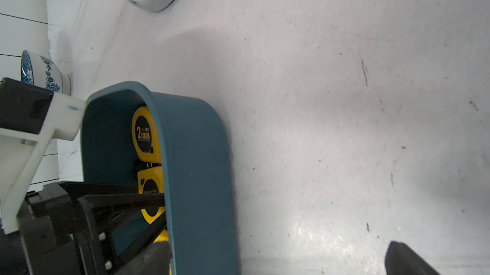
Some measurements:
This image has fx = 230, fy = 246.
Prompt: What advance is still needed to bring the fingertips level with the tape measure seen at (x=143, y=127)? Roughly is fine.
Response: 14 cm

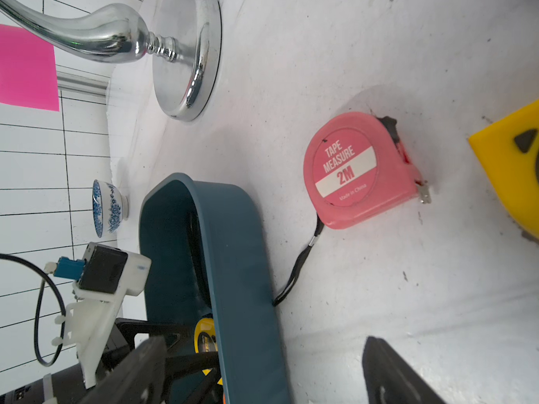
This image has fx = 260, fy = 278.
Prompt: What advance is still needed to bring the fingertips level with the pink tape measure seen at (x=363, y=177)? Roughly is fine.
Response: 7 cm

